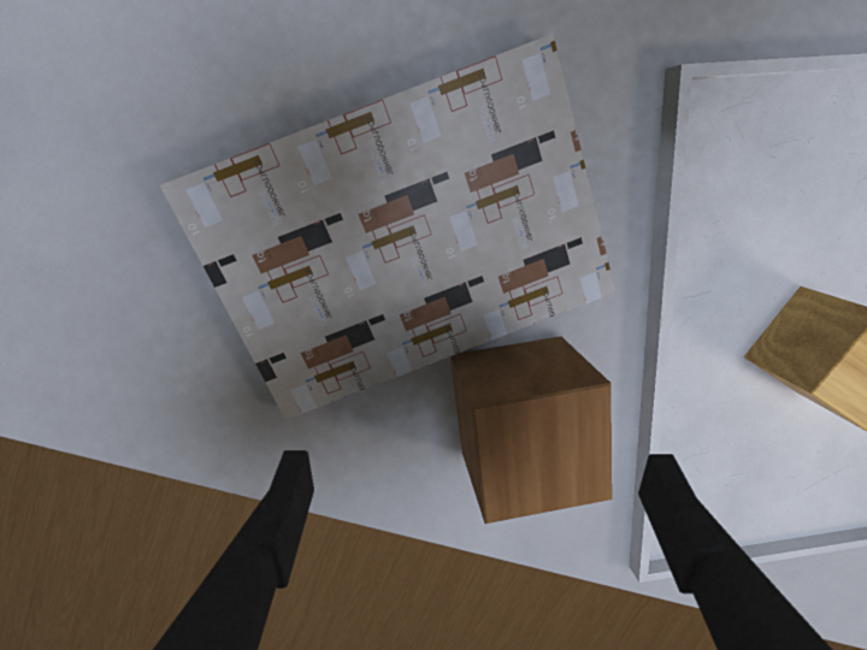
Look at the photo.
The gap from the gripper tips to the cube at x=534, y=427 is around 3.1 inches.
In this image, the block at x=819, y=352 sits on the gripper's right.
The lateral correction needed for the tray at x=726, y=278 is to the right.
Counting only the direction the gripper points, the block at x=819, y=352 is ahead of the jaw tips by 4.3 inches.
